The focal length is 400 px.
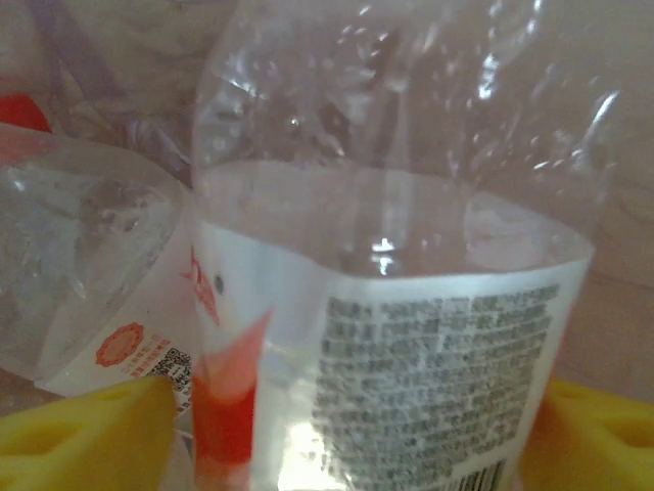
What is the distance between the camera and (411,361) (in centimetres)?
5.4

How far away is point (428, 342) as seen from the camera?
2.11 inches

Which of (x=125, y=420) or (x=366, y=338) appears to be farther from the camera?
(x=125, y=420)

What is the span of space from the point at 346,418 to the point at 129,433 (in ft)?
0.15

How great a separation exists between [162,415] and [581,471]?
8.1 cm

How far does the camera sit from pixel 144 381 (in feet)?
0.28

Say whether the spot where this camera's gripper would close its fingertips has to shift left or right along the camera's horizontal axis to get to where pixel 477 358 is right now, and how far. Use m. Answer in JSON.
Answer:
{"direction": "right", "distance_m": 0.019}

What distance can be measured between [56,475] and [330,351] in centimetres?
4.4

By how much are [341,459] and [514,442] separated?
34 mm

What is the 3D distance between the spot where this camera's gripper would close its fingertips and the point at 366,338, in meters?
0.05

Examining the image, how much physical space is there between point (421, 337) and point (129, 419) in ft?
0.19

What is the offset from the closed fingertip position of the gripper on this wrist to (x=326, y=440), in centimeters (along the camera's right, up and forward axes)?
(-0.2, 0.7, -3.6)

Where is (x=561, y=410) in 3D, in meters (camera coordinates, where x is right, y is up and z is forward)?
(0.041, -0.029, 0.071)

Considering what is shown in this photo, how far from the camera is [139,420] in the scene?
7.8 centimetres

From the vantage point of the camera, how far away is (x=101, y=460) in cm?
6.7

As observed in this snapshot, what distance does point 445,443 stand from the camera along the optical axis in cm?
6.2

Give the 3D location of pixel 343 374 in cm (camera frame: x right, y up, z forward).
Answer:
(0.2, -1.7, 5.4)

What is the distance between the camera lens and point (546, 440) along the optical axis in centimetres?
7.5

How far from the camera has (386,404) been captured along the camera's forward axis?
55 mm

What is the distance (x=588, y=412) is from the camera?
0.07 m

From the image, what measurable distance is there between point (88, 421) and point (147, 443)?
0.65 inches

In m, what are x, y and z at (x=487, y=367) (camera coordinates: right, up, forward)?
(0.023, -0.018, 0.058)
